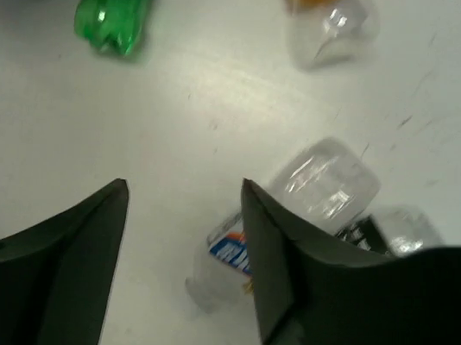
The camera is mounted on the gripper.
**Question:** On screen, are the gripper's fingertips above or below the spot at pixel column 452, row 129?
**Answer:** Below.

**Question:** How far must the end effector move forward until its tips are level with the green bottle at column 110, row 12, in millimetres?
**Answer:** 209mm.

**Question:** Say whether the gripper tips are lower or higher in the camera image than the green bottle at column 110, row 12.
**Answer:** Lower.

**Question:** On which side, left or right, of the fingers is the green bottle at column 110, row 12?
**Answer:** Left.

